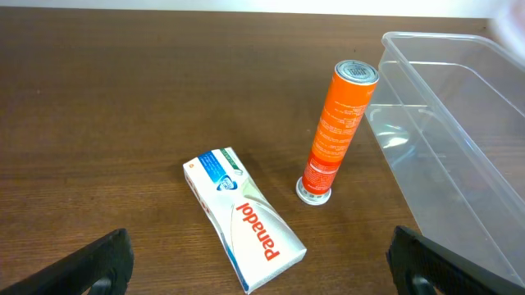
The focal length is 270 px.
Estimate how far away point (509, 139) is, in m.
0.285
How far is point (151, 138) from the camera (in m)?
0.301
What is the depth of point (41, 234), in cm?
21.9
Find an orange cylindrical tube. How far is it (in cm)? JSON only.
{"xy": [356, 77], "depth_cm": 16.0}
